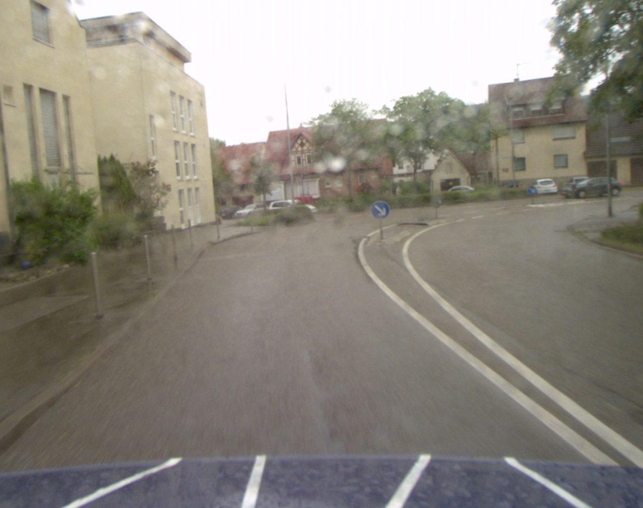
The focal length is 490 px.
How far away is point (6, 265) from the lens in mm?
11913

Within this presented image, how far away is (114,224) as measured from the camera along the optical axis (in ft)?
52.9

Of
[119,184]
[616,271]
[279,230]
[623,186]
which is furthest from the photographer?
[623,186]

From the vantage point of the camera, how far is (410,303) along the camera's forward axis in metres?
7.88

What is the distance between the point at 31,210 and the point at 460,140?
39.5m

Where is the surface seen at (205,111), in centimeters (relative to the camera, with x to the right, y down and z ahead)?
(-819, -988, 3219)

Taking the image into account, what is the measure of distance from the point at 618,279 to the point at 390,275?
3.94m

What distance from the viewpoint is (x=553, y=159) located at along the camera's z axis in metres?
51.9

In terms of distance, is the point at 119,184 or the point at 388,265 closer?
the point at 388,265

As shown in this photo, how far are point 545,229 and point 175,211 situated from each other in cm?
1769

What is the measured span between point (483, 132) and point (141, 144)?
30.9 metres

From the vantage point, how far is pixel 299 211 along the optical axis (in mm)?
27970

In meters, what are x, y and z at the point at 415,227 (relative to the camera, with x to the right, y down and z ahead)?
(4.17, -1.31, 23.40)

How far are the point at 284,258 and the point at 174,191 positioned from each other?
13.8 meters

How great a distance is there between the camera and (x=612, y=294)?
8148 mm

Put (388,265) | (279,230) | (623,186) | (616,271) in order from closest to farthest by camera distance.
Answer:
(616,271) < (388,265) < (279,230) < (623,186)

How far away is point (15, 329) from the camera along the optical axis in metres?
6.71

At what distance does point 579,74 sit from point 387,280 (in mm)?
16063

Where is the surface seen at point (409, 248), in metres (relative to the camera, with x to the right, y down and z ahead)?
(2.52, -0.22, 15.17)

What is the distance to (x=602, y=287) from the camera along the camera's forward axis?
8.71 meters

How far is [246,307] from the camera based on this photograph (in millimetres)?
7833

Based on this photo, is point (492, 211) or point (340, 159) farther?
point (340, 159)

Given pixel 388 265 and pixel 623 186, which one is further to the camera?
pixel 623 186
